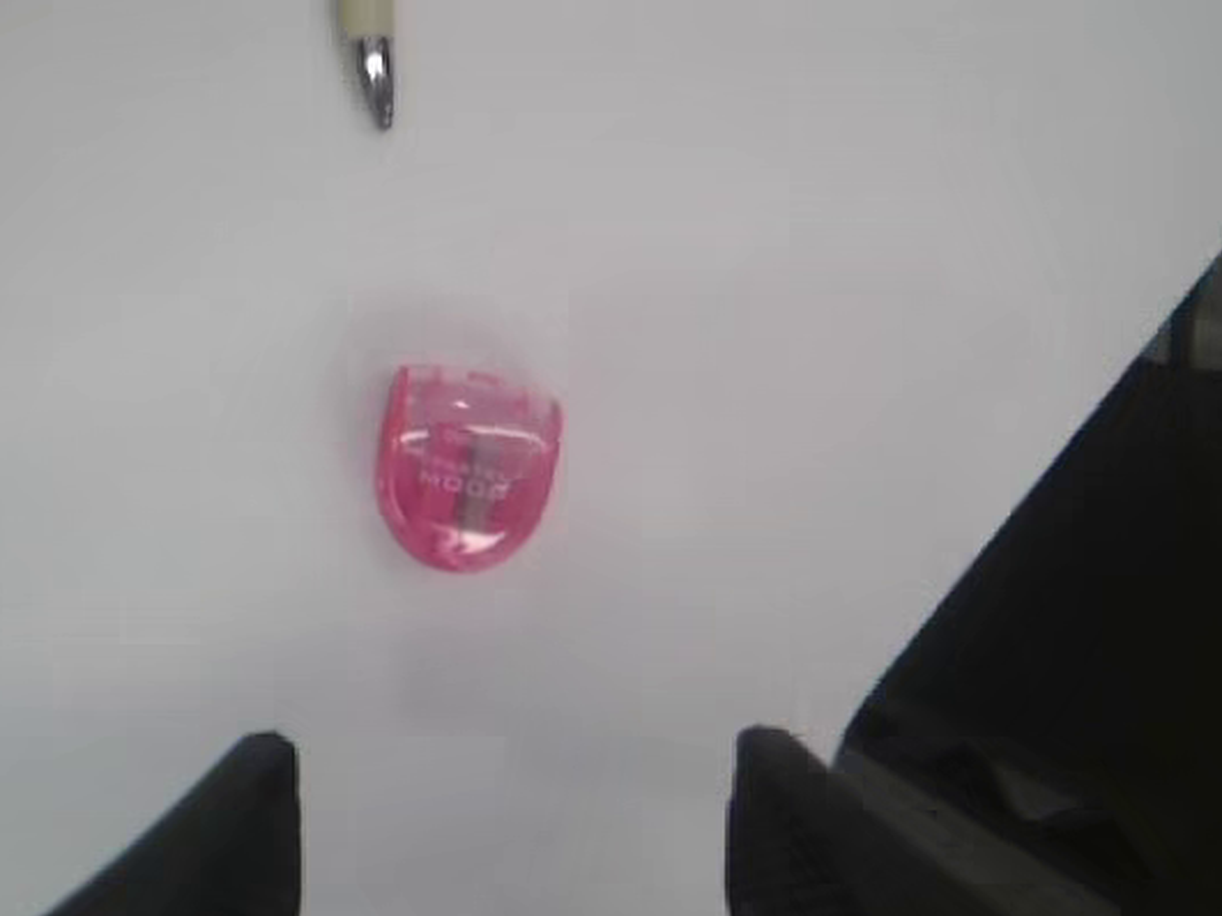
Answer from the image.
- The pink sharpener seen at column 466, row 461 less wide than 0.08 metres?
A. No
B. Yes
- B. Yes
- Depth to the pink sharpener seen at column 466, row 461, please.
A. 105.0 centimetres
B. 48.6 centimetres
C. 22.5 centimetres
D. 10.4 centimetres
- C. 22.5 centimetres
